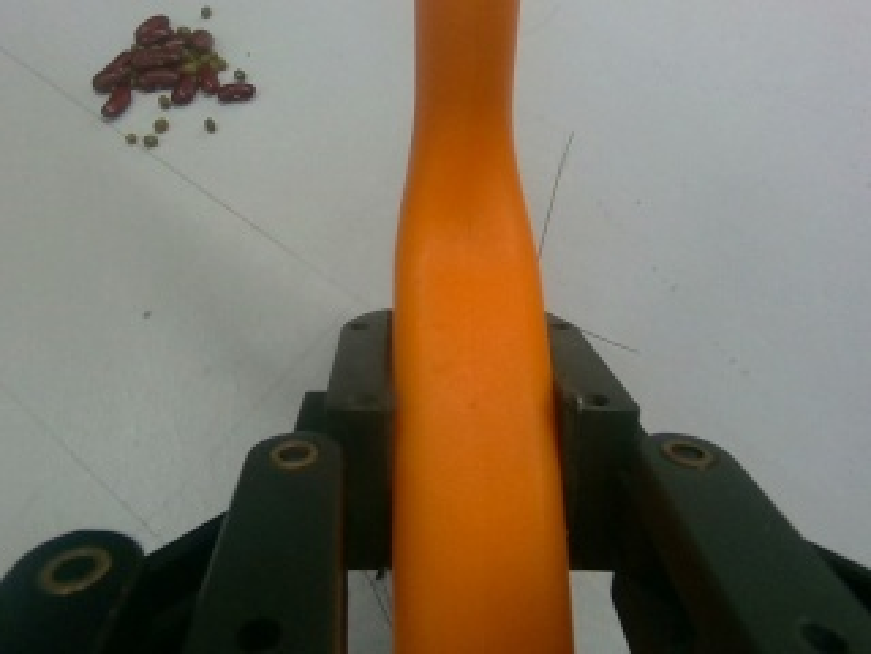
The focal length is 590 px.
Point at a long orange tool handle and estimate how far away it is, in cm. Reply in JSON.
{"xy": [480, 532], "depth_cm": 7.2}
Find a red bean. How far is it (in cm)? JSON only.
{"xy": [115, 104], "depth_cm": 23.2}
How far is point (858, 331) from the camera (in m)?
0.20
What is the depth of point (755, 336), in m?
0.19
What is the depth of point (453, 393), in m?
0.08
